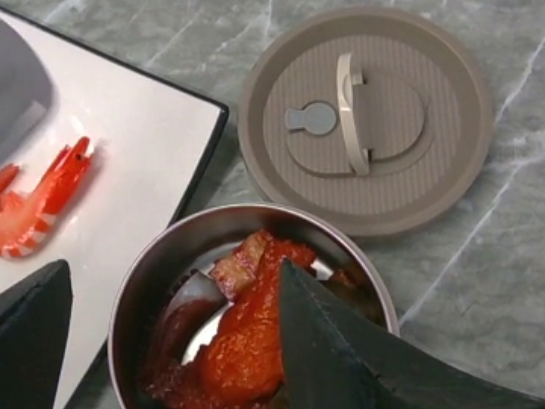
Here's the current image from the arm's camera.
The greyish-brown lid is the destination. Which way should the food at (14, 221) be pushed: left or right?
(a) left
(b) right
(b)
In the camera image, which side of the hand is the white square plate at (155, 131) on: right or left?
(a) left
(b) right
(a)
Which direction in the image, down or up, should the white square plate at (155, 131) be moved toward the food?
(a) down
(b) up
(a)
Up or down in the image: which way must the greyish-brown lid move to reach the food?
(a) down
(b) up
(a)
